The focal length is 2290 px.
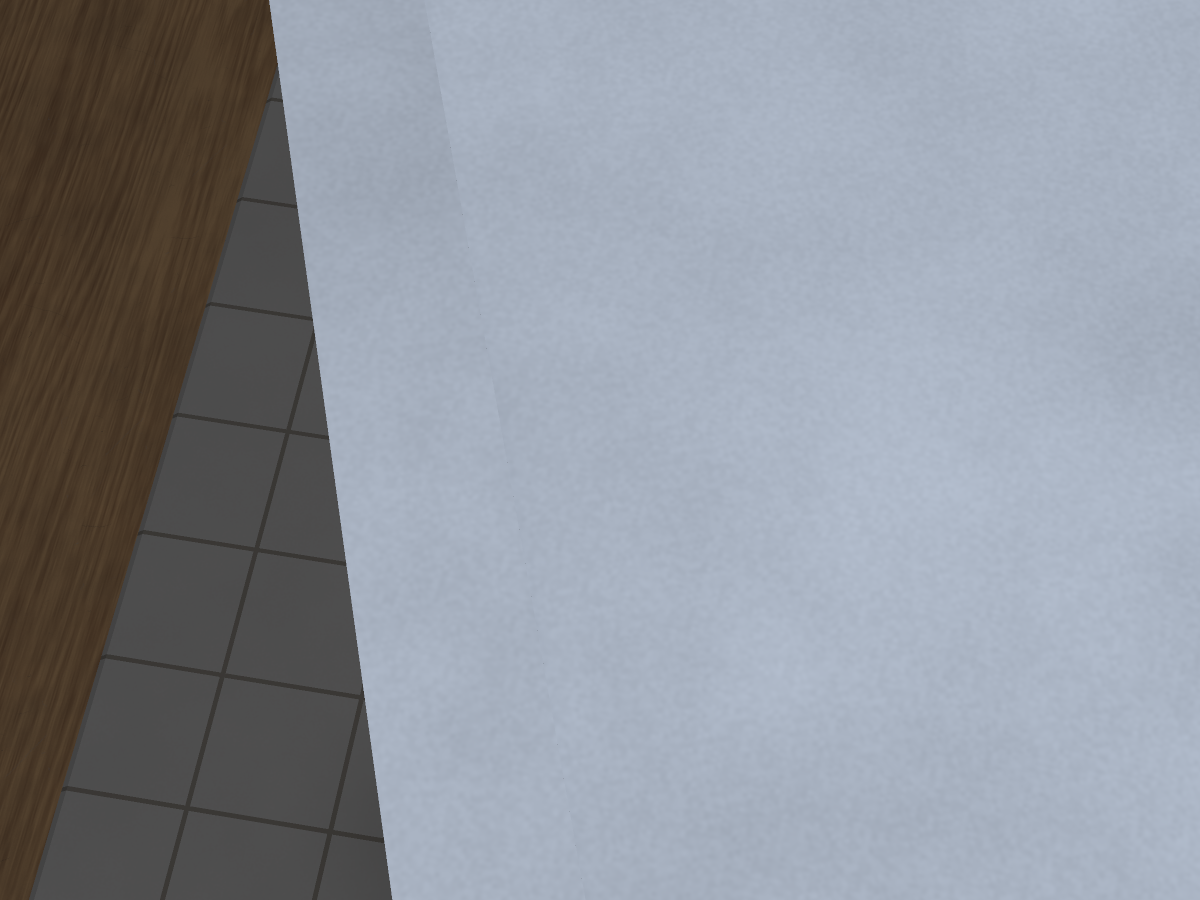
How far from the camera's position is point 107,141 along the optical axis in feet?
5.68

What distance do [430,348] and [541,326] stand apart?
0.44 inches

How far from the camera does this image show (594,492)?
218 mm

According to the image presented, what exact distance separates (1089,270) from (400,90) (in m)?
0.07

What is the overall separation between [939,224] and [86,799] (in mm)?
481

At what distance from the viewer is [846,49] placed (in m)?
0.24

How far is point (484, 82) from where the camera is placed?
24.2 centimetres

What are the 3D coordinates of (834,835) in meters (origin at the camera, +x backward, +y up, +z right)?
(-0.202, -0.034, 0.021)

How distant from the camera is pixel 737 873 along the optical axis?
200 millimetres

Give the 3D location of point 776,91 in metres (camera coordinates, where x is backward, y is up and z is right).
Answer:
(-0.242, 0.038, 0.019)

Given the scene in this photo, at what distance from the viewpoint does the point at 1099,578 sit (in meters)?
0.21

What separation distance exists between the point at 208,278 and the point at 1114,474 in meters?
1.50

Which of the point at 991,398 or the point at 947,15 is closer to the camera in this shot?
the point at 991,398

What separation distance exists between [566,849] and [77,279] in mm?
1527

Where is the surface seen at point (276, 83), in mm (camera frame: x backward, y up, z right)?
(-788, 126, -112)

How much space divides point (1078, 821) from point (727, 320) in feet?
0.20

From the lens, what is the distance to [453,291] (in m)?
0.23

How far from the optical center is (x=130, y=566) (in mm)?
698

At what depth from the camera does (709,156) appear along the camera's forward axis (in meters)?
0.24

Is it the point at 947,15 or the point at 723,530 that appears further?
the point at 947,15

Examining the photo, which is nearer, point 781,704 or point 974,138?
point 781,704
